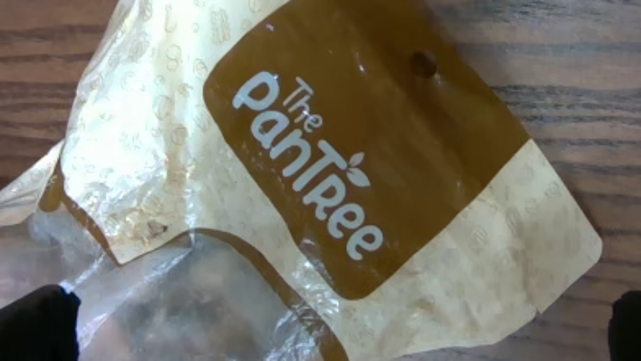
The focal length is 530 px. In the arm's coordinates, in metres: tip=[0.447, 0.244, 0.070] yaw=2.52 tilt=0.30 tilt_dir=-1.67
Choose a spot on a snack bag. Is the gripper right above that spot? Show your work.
Snack bag: pixel (301, 216)
Spot straight below the gripper: (382, 229)
Offset right in the picture ≈ -0.021 m
Offset up in the picture ≈ 0.003 m
Picture right, in the arm's axes = (cos(yaw), sin(yaw)) = (cos(2.52), sin(2.52)) = (-0.813, 0.582)
Picture up, in the arm's axes = (-sin(yaw), cos(yaw)) = (-0.582, -0.813)
Move = offset right × picture right + offset up × picture up = -0.021 × (-0.813, 0.582) + 0.003 × (-0.582, -0.813) = (0.015, -0.015) m
New position = tip + move = (0.447, 0.244) + (0.015, -0.015) = (0.462, 0.229) m
Distance to move = √(0.015² + (-0.015)²) = 0.021 m
Lined up (within 0.02 m)? 0.021 ≥ 0.02, so no
